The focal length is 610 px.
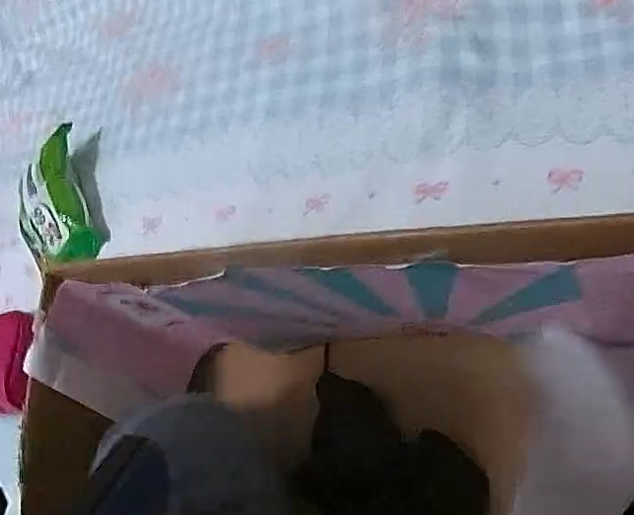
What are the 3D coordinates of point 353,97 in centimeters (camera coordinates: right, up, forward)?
(1.7, 8.2, 30.3)

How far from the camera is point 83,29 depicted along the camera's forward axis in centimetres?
48.5

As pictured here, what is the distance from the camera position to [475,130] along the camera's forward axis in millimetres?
261

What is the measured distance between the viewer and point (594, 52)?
24.0cm

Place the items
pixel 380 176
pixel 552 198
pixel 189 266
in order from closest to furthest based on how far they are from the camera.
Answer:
pixel 189 266 → pixel 552 198 → pixel 380 176

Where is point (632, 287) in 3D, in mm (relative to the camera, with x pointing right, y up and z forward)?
(83, -8, 145)

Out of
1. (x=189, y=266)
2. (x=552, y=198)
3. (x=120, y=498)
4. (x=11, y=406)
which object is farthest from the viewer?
(x=11, y=406)

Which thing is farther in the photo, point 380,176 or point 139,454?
point 380,176

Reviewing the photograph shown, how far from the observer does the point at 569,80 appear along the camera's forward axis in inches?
9.57

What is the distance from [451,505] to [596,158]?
5.93 inches

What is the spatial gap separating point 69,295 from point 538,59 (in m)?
0.230

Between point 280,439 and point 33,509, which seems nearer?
point 33,509

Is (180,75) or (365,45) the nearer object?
(365,45)

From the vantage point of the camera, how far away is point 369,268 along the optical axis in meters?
0.169

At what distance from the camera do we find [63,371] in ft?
0.781

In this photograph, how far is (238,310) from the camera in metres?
0.228

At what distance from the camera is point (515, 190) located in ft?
0.803

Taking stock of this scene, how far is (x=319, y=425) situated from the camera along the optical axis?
0.786 feet

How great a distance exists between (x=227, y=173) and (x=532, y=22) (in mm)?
181

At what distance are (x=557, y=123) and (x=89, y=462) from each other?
249mm

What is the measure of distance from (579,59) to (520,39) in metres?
0.031

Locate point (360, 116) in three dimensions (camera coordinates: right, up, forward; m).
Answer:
(0.021, 0.070, 0.297)

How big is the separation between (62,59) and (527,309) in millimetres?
472
